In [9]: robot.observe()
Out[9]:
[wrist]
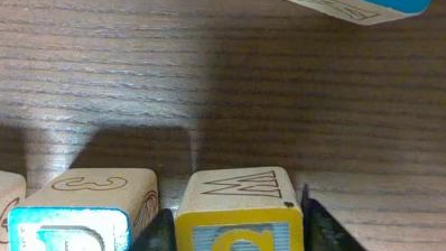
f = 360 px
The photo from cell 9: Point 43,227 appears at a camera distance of 8.7 cm.
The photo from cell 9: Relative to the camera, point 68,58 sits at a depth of 10.9 cm.
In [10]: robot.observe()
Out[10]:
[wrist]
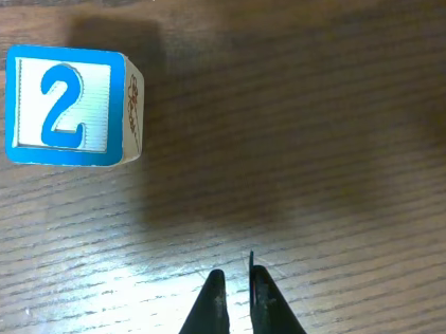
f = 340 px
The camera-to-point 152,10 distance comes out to 11.7 cm.
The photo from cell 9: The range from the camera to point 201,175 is 10.9 cm.
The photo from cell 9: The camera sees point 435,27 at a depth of 10.3 cm.
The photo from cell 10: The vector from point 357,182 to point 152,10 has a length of 9.4 cm.
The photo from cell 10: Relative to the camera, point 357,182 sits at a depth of 12.5 cm.
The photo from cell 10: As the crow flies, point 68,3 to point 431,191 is 14.6 cm.
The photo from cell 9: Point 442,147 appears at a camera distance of 10.9 cm.
